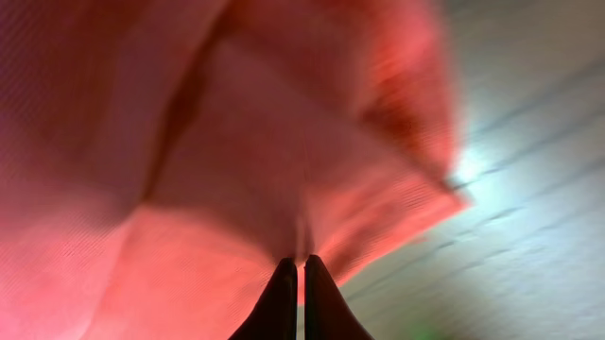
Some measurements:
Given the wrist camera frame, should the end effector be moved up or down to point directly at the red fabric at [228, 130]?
Up

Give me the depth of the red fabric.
Around 88 millimeters

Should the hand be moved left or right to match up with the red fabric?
Left

